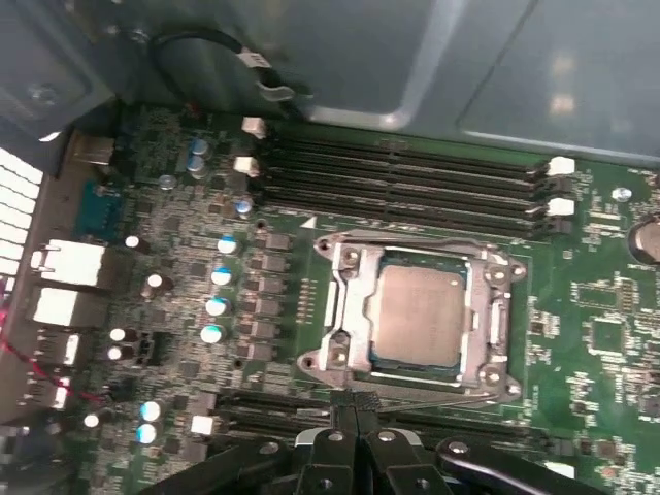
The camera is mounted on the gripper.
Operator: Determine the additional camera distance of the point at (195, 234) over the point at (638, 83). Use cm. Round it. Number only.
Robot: 5
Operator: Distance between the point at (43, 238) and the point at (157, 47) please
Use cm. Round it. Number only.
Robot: 9
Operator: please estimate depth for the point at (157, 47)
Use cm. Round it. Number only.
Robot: 16
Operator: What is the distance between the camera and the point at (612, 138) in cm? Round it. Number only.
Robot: 19
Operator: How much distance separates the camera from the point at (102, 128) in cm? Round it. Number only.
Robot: 20
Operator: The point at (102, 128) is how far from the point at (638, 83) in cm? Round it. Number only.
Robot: 23
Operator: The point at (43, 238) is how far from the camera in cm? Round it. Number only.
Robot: 17
